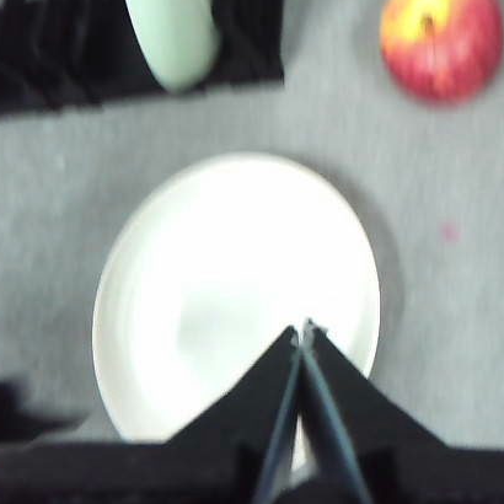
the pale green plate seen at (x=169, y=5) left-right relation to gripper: left
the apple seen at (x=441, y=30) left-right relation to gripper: right
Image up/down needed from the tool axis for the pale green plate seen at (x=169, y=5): up
